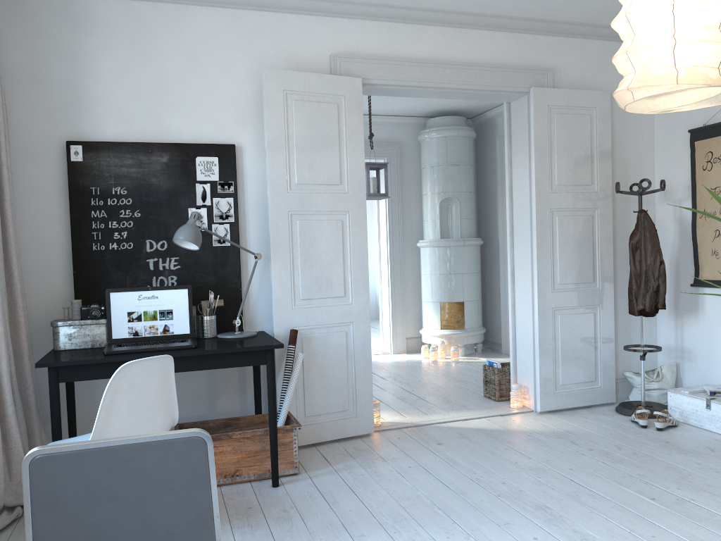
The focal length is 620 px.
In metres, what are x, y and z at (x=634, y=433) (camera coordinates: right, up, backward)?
(1.75, -0.97, -4.00)

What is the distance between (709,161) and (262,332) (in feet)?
10.8

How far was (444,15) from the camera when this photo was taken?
13.8 ft

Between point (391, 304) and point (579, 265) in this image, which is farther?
point (391, 304)

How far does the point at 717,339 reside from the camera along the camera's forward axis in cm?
441

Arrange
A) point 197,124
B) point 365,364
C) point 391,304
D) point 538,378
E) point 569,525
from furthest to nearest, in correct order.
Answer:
point 391,304, point 538,378, point 365,364, point 197,124, point 569,525

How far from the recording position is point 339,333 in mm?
4015

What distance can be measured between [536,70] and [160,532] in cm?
403

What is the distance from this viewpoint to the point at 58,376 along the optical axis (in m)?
2.95

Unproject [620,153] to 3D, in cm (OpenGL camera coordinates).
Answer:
(199, 99, -478)

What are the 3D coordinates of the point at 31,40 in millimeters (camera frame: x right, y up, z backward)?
(-1855, 1360, -3518)

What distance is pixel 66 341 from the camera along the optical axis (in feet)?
10.8

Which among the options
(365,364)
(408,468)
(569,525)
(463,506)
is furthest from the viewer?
(365,364)

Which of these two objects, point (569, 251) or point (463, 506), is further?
point (569, 251)

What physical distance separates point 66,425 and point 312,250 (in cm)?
177

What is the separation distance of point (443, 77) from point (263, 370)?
7.55 ft

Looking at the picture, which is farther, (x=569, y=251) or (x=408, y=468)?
(x=569, y=251)

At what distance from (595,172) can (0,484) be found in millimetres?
4197

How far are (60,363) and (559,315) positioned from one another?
10.8ft

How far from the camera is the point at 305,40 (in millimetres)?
3998

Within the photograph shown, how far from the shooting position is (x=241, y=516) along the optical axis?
2.93 m

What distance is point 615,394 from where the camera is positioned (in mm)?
4728

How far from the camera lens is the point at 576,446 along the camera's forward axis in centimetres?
379
